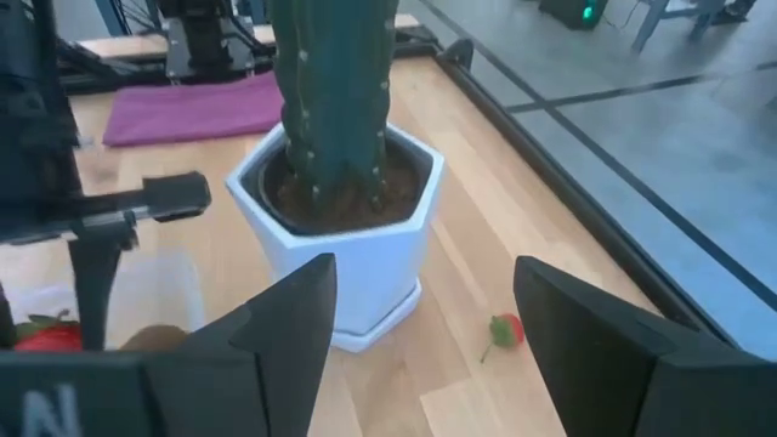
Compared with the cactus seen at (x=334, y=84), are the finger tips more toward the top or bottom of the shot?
Bottom
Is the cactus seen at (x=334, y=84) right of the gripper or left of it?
Left
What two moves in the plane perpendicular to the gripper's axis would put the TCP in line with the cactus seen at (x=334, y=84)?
Left by 0.037 m, then up by 0.050 m
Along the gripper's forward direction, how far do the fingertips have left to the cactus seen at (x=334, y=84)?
Around 0.106 m
